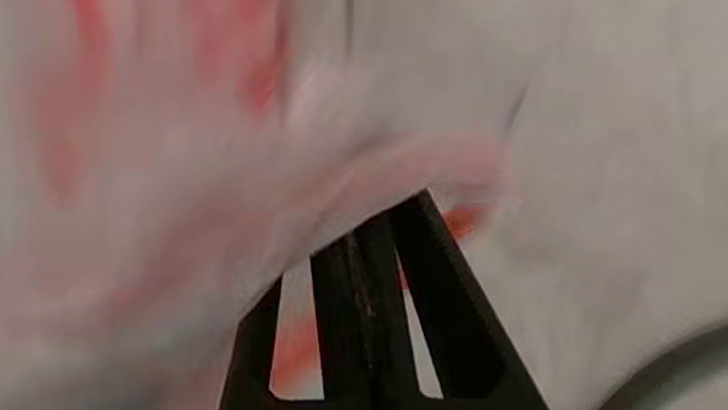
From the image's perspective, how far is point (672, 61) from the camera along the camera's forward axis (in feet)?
1.124

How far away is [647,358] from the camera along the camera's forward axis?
0.378 metres

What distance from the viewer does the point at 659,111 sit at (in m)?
0.349

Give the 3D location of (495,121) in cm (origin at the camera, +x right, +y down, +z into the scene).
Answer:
(5.5, -3.6, 35.0)

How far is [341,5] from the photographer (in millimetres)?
337

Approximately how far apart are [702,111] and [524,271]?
0.327ft

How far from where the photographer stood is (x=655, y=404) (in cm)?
38.3

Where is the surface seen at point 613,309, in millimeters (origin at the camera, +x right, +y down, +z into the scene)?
(110, 47, 372)

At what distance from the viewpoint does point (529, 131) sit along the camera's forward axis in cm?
35.1

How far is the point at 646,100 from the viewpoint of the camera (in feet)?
1.140

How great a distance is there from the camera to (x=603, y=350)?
0.377 meters

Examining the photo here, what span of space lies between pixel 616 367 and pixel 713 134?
11.2 cm

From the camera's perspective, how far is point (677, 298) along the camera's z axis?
1.213 ft

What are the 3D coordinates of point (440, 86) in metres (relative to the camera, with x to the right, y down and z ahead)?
(0.031, -0.051, 0.346)
